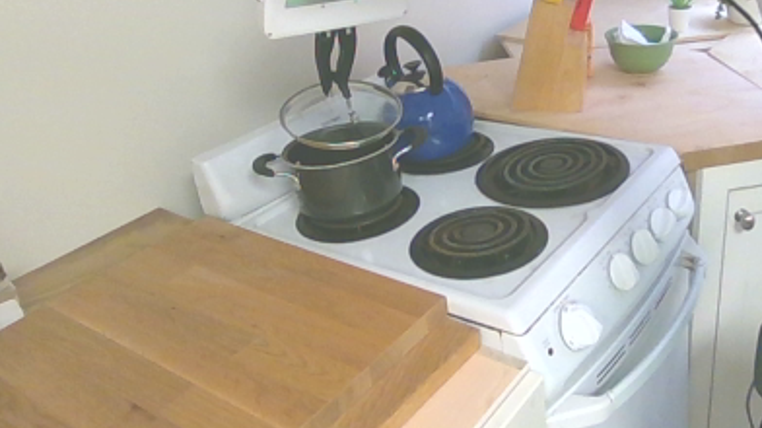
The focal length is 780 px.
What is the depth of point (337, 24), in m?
1.013
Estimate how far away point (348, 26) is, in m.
1.030
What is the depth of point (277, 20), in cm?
96.8
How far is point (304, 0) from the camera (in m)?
0.976
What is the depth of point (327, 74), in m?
1.050
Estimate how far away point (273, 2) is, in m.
0.954
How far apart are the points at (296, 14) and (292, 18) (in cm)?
0.7
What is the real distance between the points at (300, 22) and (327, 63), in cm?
7.7
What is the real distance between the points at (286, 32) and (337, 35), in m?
0.075
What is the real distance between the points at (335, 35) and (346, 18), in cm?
3.6
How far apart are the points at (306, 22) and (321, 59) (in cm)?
6.5
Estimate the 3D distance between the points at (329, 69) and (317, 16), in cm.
8.2
